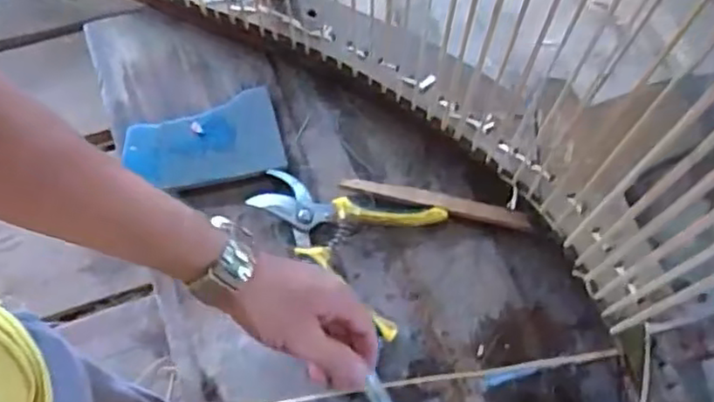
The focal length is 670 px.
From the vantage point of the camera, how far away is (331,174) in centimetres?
67.3

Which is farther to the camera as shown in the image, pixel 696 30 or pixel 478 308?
pixel 696 30

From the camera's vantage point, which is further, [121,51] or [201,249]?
[121,51]

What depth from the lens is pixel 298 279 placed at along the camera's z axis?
458 millimetres

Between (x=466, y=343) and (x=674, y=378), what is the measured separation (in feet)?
0.57

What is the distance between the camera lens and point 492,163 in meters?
0.66

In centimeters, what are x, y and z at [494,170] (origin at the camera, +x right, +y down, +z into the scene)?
(13.4, -2.9, 65.8)

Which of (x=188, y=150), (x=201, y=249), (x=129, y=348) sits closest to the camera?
(x=201, y=249)

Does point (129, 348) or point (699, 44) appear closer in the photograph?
point (699, 44)

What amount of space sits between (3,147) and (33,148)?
0.02 m

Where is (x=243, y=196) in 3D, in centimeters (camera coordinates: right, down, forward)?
(-11.0, -0.4, 64.4)

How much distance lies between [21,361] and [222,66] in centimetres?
34.7

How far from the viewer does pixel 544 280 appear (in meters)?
0.64

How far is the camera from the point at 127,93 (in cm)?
68.4

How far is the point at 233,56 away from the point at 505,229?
0.33 meters

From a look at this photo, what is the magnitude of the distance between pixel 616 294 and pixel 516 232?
11.3 cm

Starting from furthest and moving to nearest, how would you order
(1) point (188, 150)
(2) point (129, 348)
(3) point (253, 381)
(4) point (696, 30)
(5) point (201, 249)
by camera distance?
(2) point (129, 348), (4) point (696, 30), (1) point (188, 150), (3) point (253, 381), (5) point (201, 249)

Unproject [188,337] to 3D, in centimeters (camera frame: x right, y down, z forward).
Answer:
(-15.1, 12.3, 59.3)

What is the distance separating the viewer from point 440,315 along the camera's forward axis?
61.8 cm

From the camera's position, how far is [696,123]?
2.180 ft

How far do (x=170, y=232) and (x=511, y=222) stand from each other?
1.138ft

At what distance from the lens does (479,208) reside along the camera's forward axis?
64.4 cm

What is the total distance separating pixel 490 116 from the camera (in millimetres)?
626
